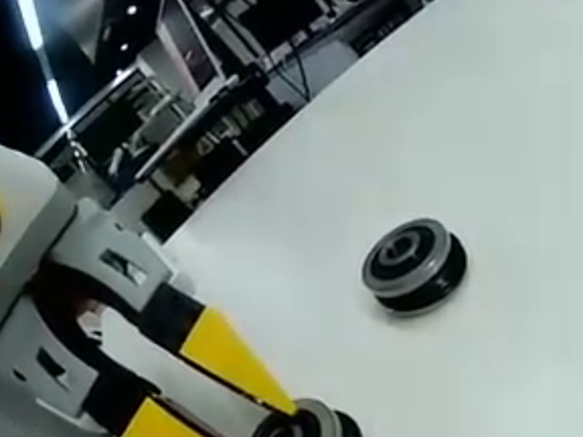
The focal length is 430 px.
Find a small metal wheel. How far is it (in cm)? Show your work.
Position in the image: (413, 266)
Edges: (380, 302), (450, 232)
Size in the image = sqrt((450 - 380)**2 + (302 - 232)**2) = 99 px
Physical size ~ 4.1 cm
Depth = focal length * physical size / size in the image = 430 * 4.1 / 99 = 17.8 cm
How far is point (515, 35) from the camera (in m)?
0.33
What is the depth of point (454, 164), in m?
0.24
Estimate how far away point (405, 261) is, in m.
0.17
